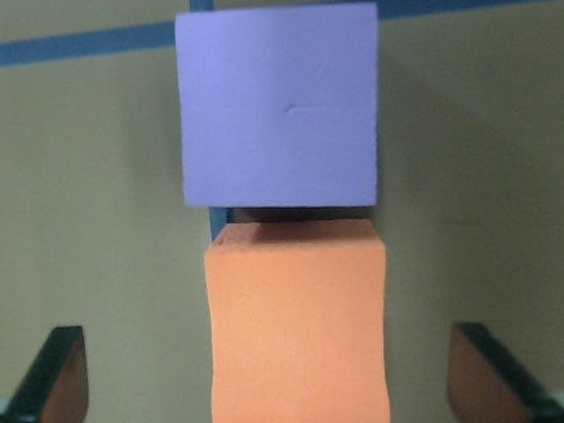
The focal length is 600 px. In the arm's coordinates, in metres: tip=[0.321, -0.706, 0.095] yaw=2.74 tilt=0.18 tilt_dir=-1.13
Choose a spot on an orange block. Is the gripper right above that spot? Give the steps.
Orange block: pixel (294, 288)
Going straight down, the gripper lands at: (275, 305)
Error right in the image ≈ 0.006 m
Error up in the image ≈ 0.006 m
Image right, in the arm's axes = (cos(yaw), sin(yaw)) = (cos(2.74), sin(2.74)) = (-0.920, 0.391)
Image up, in the arm's axes = (-sin(yaw), cos(yaw)) = (-0.391, -0.920)
Move = error right × image right + error up × image up = 0.006 × (-0.920, 0.391) + 0.006 × (-0.391, -0.920) = (-0.008, -0.003) m
Target = tip + move = (0.321, -0.706) + (-0.008, -0.003) = (0.313, -0.709) m
Distance to move = √((-0.008)² + (-0.003)²) = 0.009 m
Lined up (within 0.02 m)? 0.009 < 0.02, so yes
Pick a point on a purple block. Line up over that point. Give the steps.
Purple block: pixel (278, 81)
Going straight down, the gripper lands at: (275, 305)
Error right in the image ≈ 0.002 m
Error up in the image ≈ 0.069 m
Image right, in the arm's axes = (cos(yaw), sin(yaw)) = (cos(2.74), sin(2.74)) = (-0.920, 0.391)
Image up, in the arm's axes = (-sin(yaw), cos(yaw)) = (-0.391, -0.920)
Move = error right × image right + error up × image up = 0.002 × (-0.920, 0.391) + 0.069 × (-0.391, -0.920) = (-0.029, -0.063) m
Target = tip + move = (0.321, -0.706) + (-0.029, -0.063) = (0.292, -0.769) m
Distance to move = √((-0.029)² + (-0.063)²) = 0.069 m
Lined up to begin with (within 0.02 m)? 0.069 ≥ 0.02, so no
